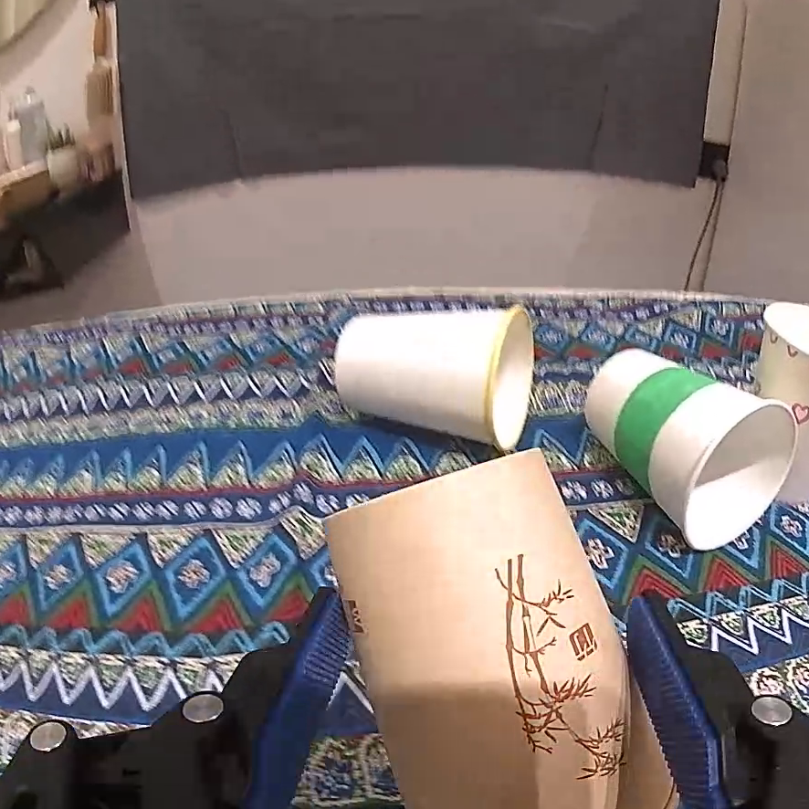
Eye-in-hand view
<question>Suppose a depth sensor read the white cup located at (447, 372) as exactly as far away as the tan cup located at (533, 780), and the reading for the tan cup located at (533, 780) was accurate. Was the reading for the white cup located at (447, 372) too low or too high?</question>
<answer>too low</answer>
<question>Does the white cup located at (447, 372) fail to be nearer the camera than the tan cup located at (533, 780)?</question>
<answer>yes</answer>
